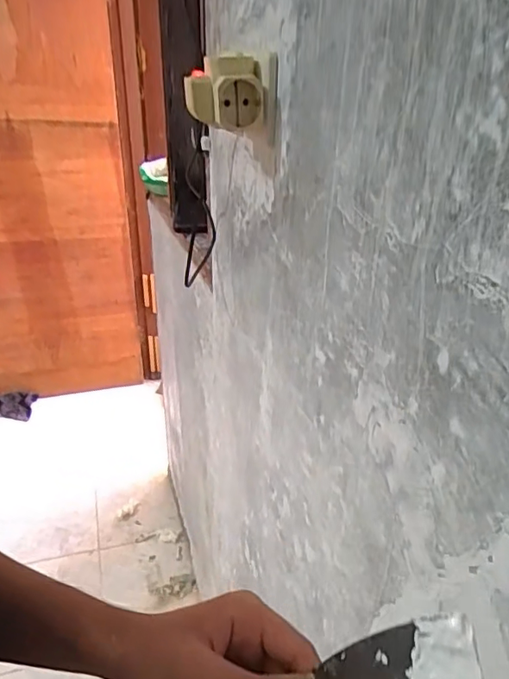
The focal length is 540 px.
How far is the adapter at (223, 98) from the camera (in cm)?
53.3
